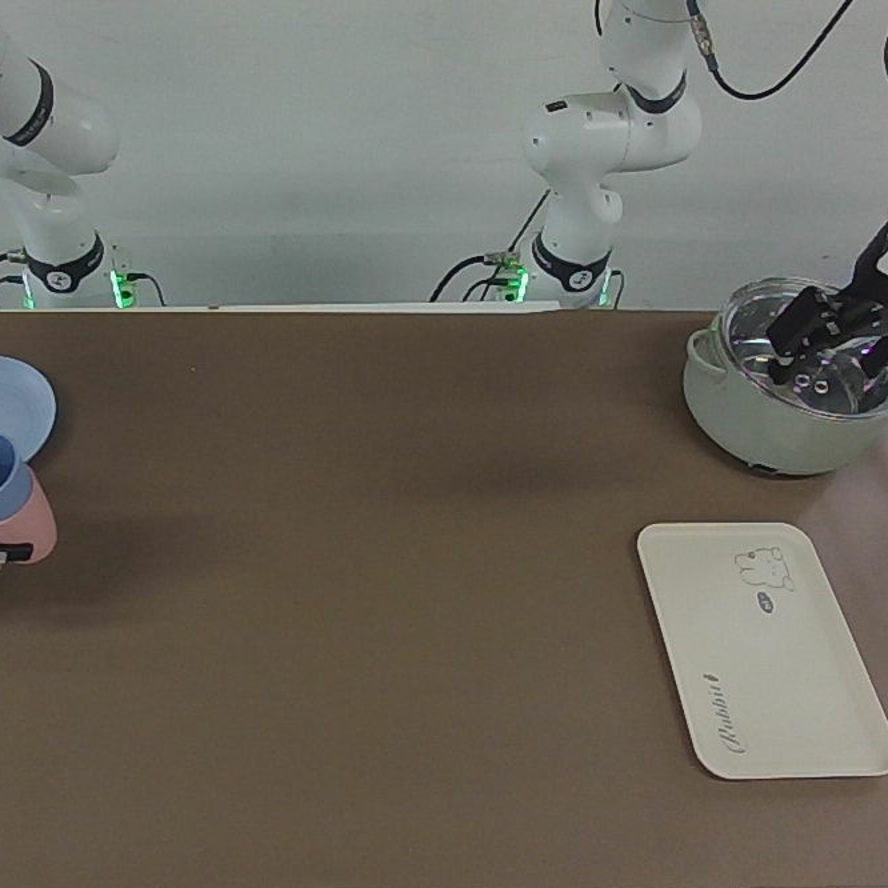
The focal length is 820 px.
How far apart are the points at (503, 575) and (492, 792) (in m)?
0.257
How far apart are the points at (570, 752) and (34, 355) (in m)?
0.884
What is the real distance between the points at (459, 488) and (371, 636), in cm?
24.1
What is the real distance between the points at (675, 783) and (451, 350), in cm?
64.3
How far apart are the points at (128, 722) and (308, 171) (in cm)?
128.3
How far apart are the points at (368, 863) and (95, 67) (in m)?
1.455
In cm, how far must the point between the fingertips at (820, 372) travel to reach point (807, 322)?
11.3
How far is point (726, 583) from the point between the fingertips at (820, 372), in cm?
33.2
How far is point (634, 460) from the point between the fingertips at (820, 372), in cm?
35.7
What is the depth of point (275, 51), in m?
1.548
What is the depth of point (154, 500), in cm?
104.7
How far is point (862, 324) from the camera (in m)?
0.663
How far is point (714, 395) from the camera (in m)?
1.057
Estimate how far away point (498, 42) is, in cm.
154.7
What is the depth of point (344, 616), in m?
0.956
